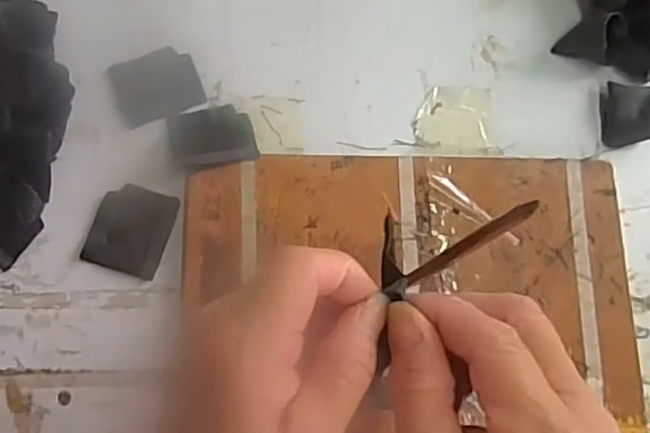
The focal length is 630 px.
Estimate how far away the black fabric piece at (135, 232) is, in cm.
40.1
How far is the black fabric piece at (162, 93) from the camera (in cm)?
42.7
